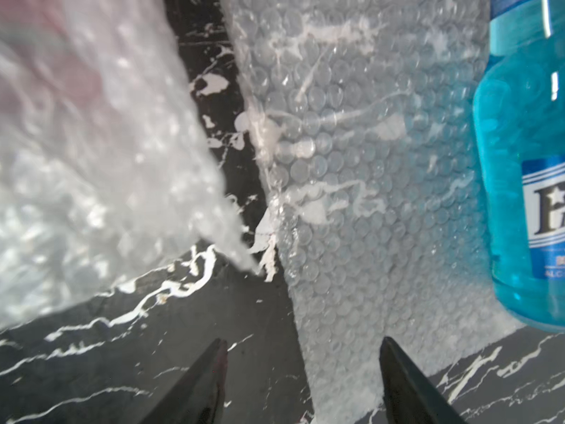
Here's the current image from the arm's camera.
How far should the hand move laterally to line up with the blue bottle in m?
Right by 0.107 metres.
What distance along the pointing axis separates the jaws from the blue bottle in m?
About 0.054 metres.
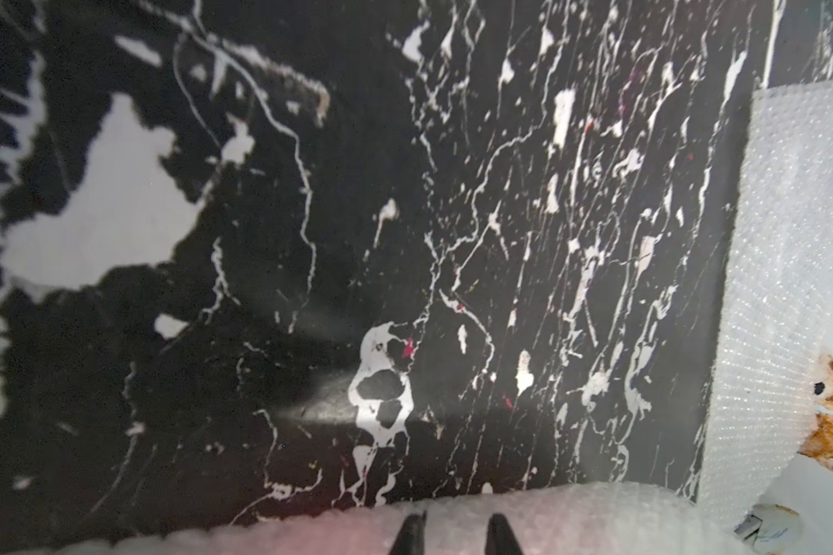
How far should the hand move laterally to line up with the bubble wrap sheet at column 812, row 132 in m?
Right by 0.275 metres.
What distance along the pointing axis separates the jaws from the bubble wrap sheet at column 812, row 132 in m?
About 0.258 metres.
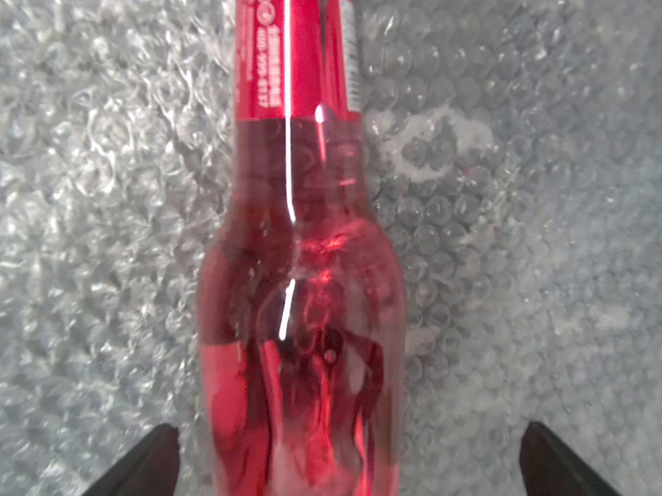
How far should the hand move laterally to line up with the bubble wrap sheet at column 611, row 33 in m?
Right by 0.098 metres.
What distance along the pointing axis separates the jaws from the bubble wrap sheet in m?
About 0.099 metres.
